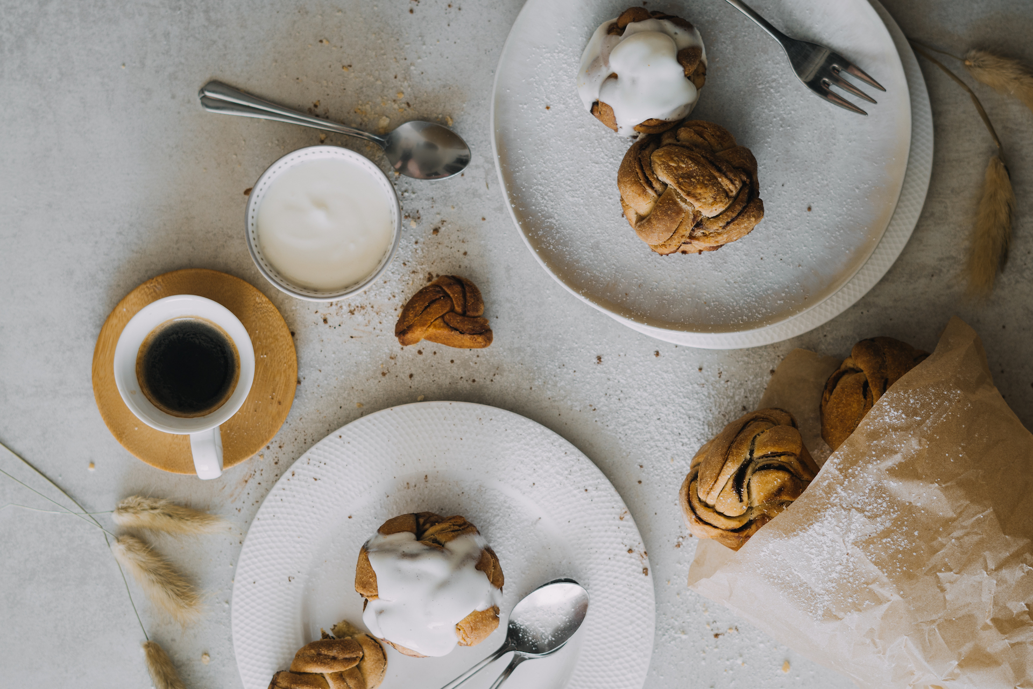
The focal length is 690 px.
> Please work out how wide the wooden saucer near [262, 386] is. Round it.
The wooden saucer near [262, 386]: about 4 in.
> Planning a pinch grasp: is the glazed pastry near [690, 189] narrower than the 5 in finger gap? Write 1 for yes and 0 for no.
1
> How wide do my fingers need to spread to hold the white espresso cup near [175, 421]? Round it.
3 in wide.
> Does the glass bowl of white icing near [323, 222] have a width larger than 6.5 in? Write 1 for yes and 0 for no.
0
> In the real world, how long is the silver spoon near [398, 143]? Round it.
It measures roughly 6 in.
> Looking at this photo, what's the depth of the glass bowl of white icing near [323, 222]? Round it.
Maybe 14 in.
